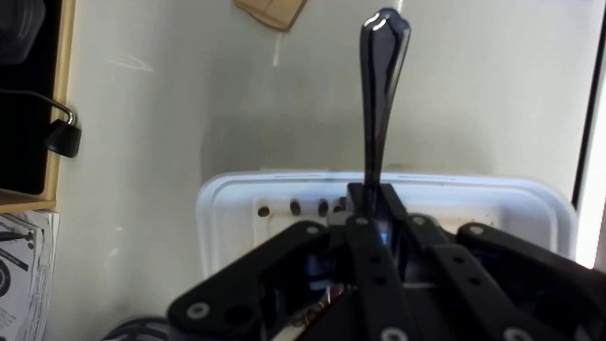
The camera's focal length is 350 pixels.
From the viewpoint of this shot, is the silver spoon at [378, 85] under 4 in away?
No
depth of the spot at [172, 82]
13.3 in
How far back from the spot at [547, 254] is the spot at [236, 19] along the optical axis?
8.3 in
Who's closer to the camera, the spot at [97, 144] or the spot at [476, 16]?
The spot at [476, 16]
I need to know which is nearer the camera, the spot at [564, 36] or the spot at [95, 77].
The spot at [564, 36]
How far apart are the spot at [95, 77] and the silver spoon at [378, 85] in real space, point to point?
13.1 in
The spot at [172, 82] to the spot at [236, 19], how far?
3.4 in
